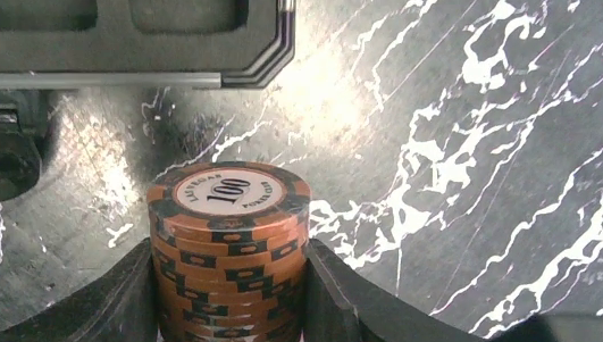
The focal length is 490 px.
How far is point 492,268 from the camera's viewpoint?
0.295 meters

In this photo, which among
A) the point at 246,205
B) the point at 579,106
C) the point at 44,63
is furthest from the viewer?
the point at 579,106

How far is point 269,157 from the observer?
9.52 inches

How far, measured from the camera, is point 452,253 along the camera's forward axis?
0.938ft

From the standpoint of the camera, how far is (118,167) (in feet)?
0.733

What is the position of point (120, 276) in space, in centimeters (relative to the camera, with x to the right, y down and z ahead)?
(-3.9, 2.3, 10.1)

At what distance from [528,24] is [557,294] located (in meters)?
0.162

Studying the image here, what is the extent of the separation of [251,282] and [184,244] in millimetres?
17

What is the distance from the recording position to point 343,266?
4.55 inches

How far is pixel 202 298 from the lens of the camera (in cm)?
11.1

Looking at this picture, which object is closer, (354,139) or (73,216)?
(73,216)

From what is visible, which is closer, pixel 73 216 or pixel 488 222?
pixel 73 216

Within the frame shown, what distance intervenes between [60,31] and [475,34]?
0.624 ft

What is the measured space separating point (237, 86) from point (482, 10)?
0.457 feet

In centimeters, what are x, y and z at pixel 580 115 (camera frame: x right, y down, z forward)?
(14.7, -2.9, 28.2)

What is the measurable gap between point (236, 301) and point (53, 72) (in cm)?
10.3

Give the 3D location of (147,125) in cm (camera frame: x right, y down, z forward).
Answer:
(-7.2, -2.1, 22.2)

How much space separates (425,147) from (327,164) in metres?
0.052

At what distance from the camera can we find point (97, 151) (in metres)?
0.219

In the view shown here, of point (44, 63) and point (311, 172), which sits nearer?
point (44, 63)

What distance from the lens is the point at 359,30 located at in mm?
236

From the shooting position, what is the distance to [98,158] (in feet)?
0.721

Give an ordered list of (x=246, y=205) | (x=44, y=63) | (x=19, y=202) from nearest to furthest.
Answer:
(x=246, y=205), (x=44, y=63), (x=19, y=202)
